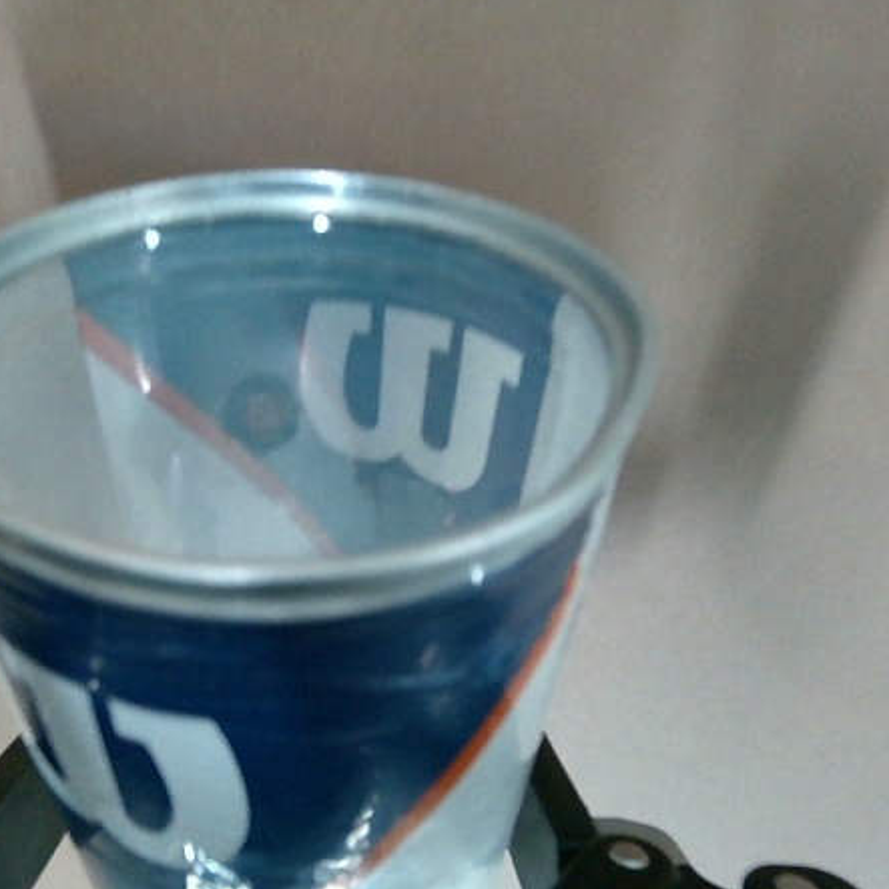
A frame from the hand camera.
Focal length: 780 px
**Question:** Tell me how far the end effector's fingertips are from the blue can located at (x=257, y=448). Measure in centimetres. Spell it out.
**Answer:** Eight centimetres

